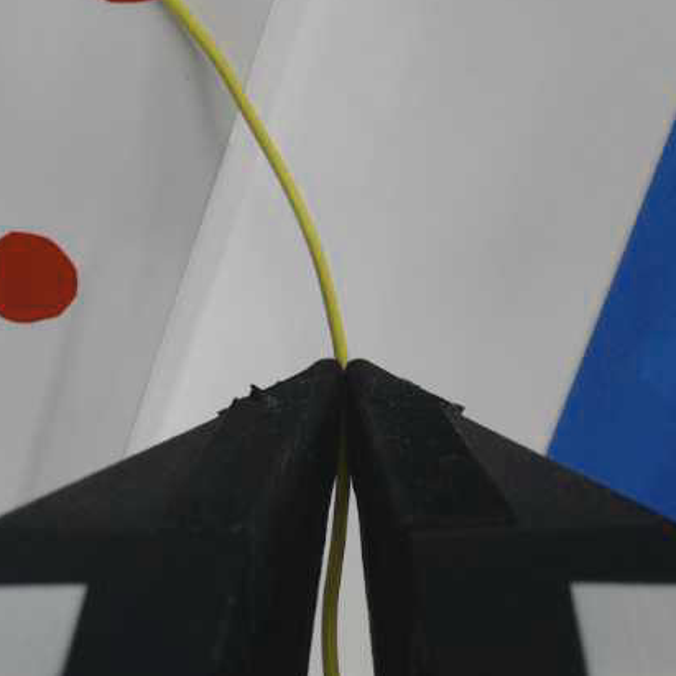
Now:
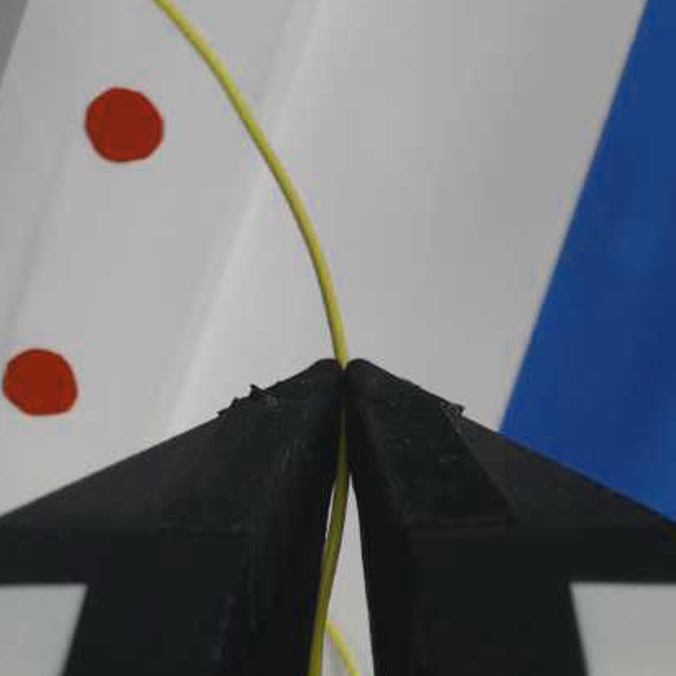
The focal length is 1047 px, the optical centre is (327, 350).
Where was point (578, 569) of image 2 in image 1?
on the gripper
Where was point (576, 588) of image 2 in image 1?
on the gripper
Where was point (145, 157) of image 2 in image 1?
[55, 315]
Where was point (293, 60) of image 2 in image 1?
[246, 168]
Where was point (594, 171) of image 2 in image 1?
[621, 276]
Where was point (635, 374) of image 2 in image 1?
[662, 503]
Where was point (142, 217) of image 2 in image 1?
[55, 386]
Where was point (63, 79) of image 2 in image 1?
out of view
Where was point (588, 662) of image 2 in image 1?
on the gripper
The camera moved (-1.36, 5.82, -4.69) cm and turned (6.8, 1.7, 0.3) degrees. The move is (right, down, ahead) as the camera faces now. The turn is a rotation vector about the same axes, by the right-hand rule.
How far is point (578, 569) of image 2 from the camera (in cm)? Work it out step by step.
In image 1: it moves with the camera, so can't triangulate
Depth by eye ≈ 7.3 cm
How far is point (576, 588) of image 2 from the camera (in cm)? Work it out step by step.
In image 1: it moves with the camera, so can't triangulate
Depth by eye ≈ 7.1 cm
